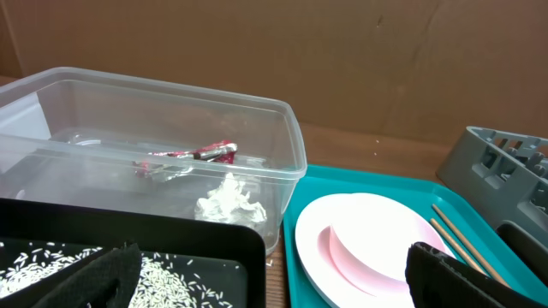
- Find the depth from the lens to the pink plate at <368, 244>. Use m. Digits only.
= 0.316
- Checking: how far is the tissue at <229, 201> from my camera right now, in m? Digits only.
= 0.269
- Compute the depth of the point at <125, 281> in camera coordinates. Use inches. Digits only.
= 3.4
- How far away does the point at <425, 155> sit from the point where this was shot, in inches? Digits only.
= 24.0
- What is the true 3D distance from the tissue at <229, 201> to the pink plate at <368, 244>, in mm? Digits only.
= 167
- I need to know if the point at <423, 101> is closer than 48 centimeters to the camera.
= No
